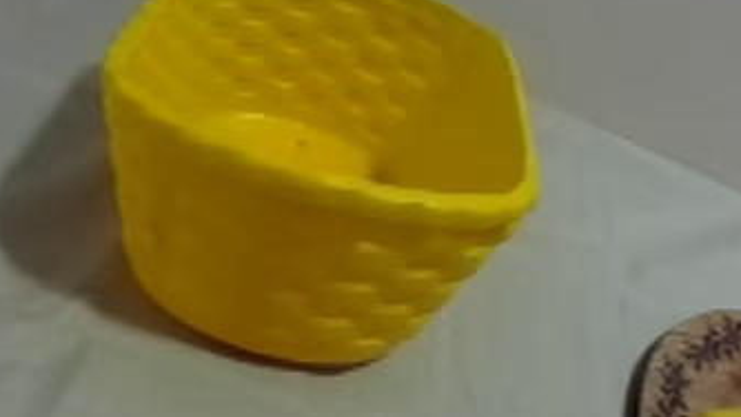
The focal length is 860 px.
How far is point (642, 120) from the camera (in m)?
0.697
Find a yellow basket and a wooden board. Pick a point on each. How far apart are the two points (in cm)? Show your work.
Yellow basket: at (380, 225), depth ≈ 31.7 cm
Wooden board: at (726, 358), depth ≈ 47.3 cm
Gap across the image ≈ 23.8 cm
Depth gap = 47.3 - 31.7 = 15.6 cm
Straight-line distance = sqrt(gap across the image^2 + depth gap^2) = sqrt(23.8^2 + 15.6^2) = 28.5 cm
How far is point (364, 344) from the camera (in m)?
0.376
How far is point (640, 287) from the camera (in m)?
0.525
